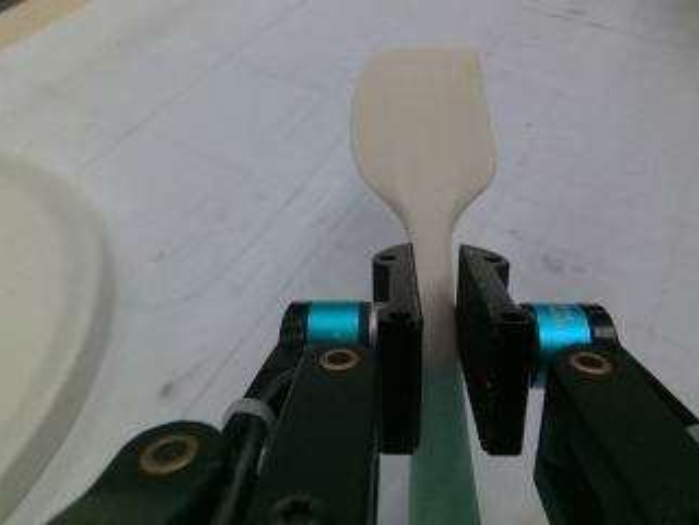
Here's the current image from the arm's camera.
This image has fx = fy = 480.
What's the camera's distance to the spot at (245, 261) in centimeters?

19.4

does the spot at (103, 386) exceed 33cm in distance from the camera

No.

Compute the depth of the spot at (603, 154) in camera coordinates. [centimeters]

21.2

Quick check: how far is the spot at (422, 86) from the spot at (103, 386) in centimeters?

14.4

Please report the distance between the lens and the spot at (95, 416). [centimeters]

16.2

I want the one farther from the camera, the spot at (112, 442) or the spot at (245, 187).

spot at (245, 187)

Quick one: depth of the spot at (422, 86) in centimeters?

14.2

